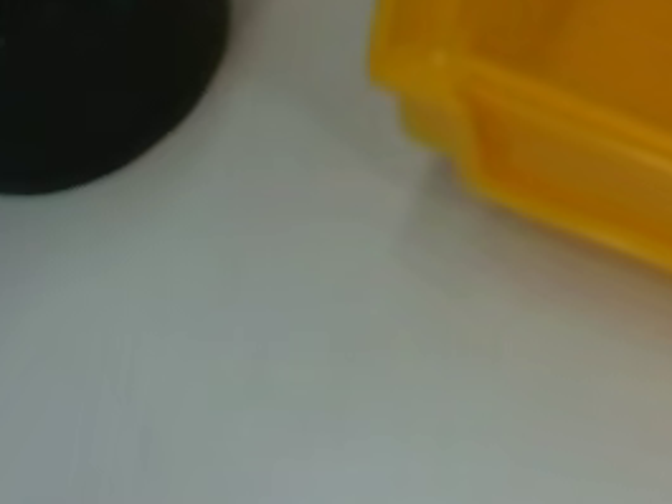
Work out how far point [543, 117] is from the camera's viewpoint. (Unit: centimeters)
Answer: I'd say 22.7 cm.
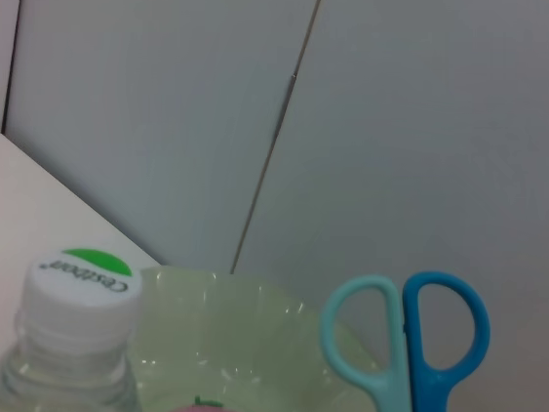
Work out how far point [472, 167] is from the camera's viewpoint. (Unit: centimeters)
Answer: I'd say 33.3 cm.
